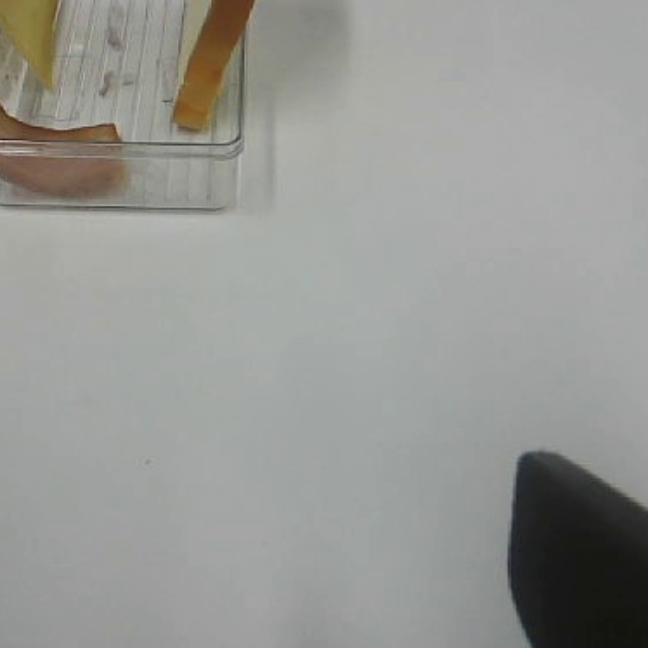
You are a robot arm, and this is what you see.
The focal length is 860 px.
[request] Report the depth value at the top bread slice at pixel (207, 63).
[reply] 42.4 centimeters
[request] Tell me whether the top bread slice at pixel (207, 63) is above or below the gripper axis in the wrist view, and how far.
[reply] up by 2.9 centimeters
